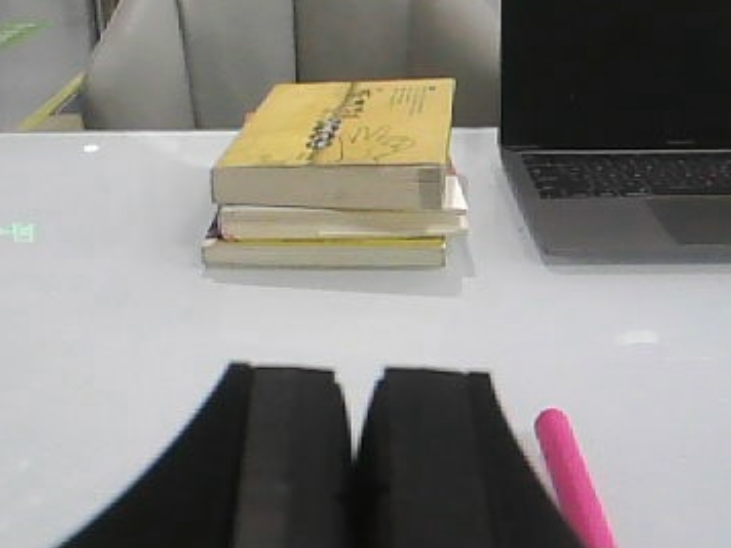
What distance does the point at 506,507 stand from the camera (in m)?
0.090

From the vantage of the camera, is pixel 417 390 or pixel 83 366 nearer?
pixel 417 390

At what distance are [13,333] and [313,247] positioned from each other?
0.181 m

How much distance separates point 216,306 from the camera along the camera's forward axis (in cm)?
58.2

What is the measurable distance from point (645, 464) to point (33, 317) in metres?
0.340

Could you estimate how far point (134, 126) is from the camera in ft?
3.469

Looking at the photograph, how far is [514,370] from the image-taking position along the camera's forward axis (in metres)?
0.515

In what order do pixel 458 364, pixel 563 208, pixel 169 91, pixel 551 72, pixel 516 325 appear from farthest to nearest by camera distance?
pixel 169 91, pixel 551 72, pixel 563 208, pixel 516 325, pixel 458 364

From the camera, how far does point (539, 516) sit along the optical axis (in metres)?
0.090

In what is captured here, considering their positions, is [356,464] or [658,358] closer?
[356,464]

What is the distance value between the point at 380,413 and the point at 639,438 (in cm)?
38.1

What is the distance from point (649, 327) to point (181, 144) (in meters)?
0.463

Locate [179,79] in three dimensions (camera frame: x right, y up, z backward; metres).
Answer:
(-0.208, 0.218, -1.113)

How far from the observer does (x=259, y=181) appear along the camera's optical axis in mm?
616

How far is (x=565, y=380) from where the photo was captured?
0.506m

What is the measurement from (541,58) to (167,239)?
1.099 ft

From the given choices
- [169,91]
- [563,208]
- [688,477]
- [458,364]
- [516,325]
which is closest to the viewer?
[688,477]

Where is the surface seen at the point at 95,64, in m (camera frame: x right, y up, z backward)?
(-0.283, 0.220, -1.045)

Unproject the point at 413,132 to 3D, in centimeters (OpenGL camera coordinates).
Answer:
(3.2, 9.4, -66.1)

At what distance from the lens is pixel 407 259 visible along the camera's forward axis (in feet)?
2.046

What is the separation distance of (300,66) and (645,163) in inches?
20.05

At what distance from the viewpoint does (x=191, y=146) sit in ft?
2.814
